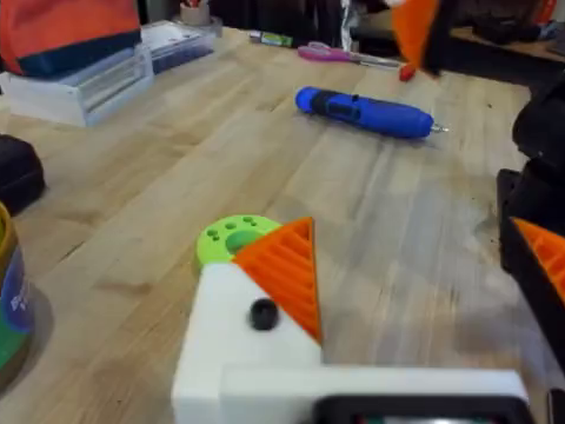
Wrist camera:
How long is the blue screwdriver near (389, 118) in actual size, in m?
0.240 metres
